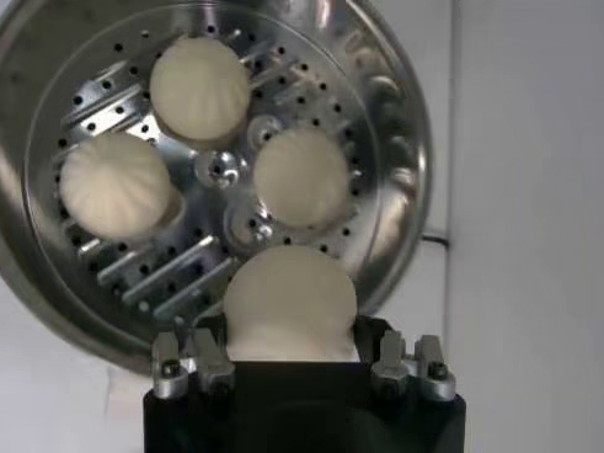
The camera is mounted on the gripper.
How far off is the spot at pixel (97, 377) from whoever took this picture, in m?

That's 0.409 metres.

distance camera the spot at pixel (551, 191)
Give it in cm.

Looks like 39.0 centimetres.

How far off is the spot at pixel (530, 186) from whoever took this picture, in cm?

Around 41.5 centimetres.

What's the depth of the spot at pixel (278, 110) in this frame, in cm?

Maybe 34.0 centimetres.

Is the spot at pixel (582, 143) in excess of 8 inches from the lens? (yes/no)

Yes.

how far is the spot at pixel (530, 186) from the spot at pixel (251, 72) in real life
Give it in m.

~0.294 metres

